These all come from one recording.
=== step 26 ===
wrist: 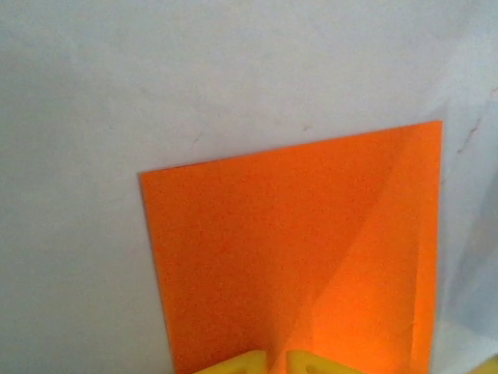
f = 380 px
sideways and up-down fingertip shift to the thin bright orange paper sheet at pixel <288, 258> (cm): 0.3 right and 2.6 up
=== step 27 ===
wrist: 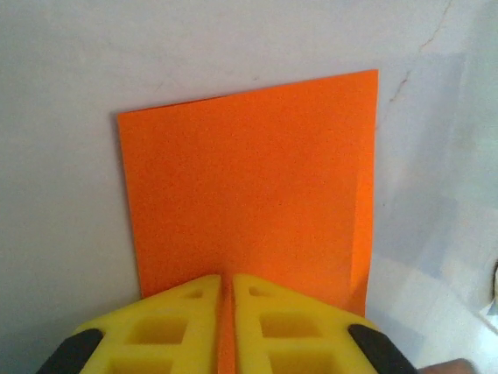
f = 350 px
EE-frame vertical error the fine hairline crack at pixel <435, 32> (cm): 6.0 up
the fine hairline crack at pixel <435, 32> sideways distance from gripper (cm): 9.0 right
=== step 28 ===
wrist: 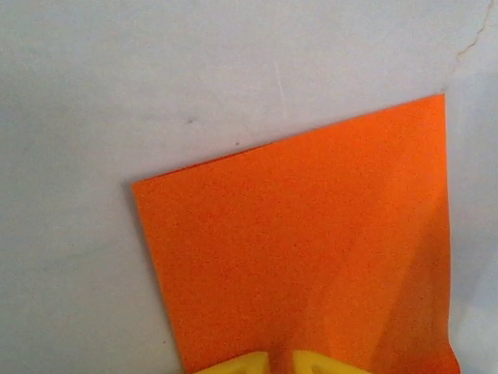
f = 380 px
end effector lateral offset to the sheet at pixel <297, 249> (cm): 0.5 right
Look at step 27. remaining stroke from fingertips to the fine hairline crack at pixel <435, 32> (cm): 8.5
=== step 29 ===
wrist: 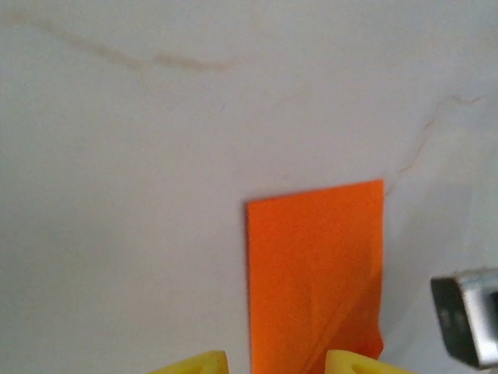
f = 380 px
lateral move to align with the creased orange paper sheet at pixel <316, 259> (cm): 2.0 right
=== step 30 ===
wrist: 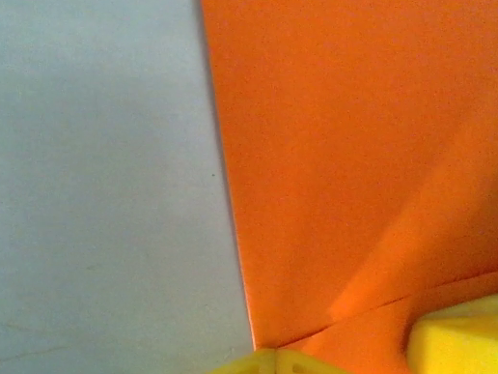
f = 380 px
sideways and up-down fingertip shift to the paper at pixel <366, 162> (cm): 2.2 right and 4.6 up
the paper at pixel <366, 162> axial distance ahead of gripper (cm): 2.3
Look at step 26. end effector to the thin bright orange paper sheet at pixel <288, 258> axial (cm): 1.0
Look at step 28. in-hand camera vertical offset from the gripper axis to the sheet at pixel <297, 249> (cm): 2.8 up
